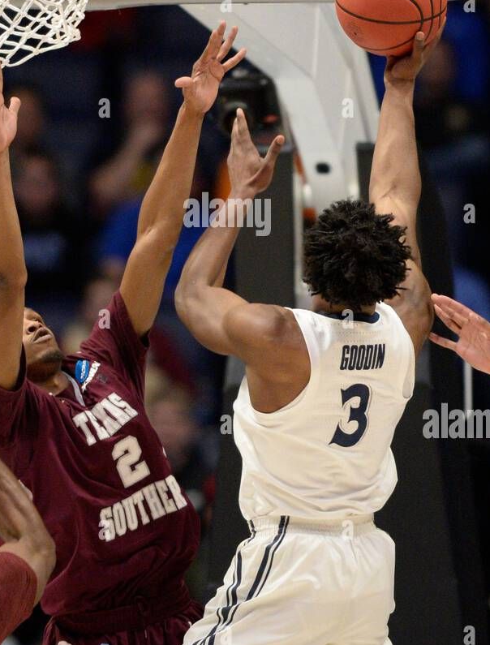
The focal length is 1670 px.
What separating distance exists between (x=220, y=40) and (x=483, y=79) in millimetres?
3707

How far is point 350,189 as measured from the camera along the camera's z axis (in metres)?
4.77

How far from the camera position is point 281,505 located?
377 cm

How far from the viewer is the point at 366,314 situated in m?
3.75

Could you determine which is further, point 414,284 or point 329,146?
point 329,146

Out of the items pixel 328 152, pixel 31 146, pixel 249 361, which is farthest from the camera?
pixel 31 146

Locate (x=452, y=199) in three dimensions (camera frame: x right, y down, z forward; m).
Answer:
(0.93, -0.55, 7.48)

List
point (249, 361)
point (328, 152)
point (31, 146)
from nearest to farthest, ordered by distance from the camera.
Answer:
point (249, 361)
point (328, 152)
point (31, 146)

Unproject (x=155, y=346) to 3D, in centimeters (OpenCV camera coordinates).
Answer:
(-38, 10, 708)

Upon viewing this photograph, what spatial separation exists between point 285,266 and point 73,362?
0.83 metres

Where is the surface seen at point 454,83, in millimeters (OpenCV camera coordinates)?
(939, -1067, 7449)

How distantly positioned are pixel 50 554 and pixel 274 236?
1457 mm

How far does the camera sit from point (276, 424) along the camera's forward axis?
3.70 meters

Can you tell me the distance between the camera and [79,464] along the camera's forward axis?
4.17 meters

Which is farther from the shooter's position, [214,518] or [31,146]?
[31,146]

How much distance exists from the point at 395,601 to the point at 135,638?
91cm

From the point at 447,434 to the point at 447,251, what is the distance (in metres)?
0.57

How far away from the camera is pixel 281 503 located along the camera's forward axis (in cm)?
377

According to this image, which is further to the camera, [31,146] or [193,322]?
[31,146]

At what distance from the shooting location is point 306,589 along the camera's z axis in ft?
12.2

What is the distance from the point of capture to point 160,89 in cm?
760

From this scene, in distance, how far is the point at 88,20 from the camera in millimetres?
7896

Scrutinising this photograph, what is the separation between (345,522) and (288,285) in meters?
1.25
